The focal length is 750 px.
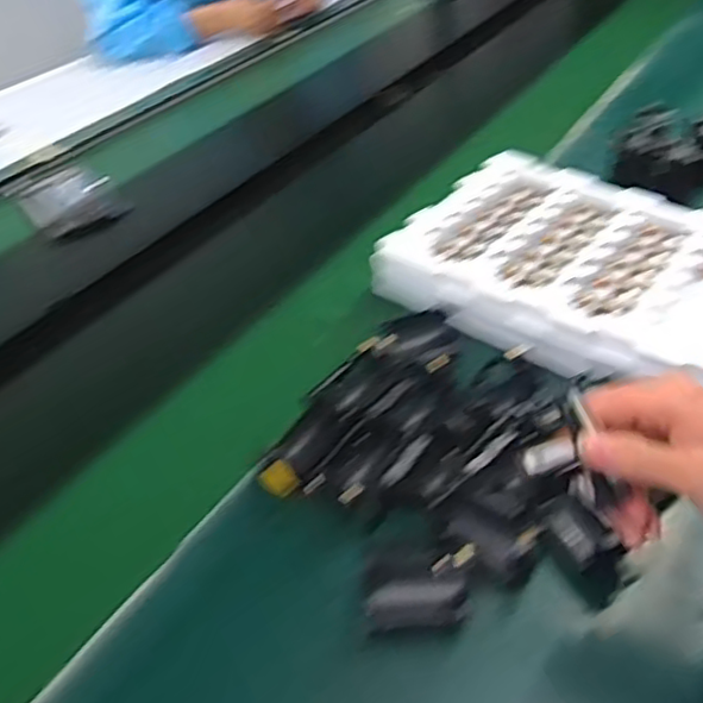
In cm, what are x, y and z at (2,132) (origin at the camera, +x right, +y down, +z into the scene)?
(-51.0, -32.4, 113.0)

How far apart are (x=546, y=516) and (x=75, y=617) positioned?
0.438 metres

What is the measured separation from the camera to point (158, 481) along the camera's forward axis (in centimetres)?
79.9

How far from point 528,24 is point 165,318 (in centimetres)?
142.4

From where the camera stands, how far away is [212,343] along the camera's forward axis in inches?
37.14

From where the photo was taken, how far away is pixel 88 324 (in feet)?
2.737

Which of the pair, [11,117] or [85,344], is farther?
[11,117]

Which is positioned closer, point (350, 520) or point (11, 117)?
point (350, 520)

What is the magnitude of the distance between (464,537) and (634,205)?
0.421 metres

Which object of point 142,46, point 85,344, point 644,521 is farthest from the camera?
point 142,46

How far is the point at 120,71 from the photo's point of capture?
1300 millimetres

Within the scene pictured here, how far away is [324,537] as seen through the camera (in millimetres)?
538

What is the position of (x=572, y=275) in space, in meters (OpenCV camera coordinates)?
(0.206, -0.070, 0.677)

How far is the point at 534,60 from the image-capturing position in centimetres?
189.2

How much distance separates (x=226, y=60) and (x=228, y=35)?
81mm

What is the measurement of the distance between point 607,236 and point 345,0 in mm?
1071

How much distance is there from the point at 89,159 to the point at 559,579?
2.812ft

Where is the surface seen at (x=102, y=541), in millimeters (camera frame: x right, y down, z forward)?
(-233, 178, 764)

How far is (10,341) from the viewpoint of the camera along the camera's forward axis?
795mm

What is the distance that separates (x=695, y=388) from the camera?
1.258ft

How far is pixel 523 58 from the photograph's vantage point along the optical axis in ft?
6.216

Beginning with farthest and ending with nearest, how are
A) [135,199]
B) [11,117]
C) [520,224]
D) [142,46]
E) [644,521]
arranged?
[142,46]
[11,117]
[135,199]
[520,224]
[644,521]

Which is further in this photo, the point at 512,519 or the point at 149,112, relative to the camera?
the point at 149,112
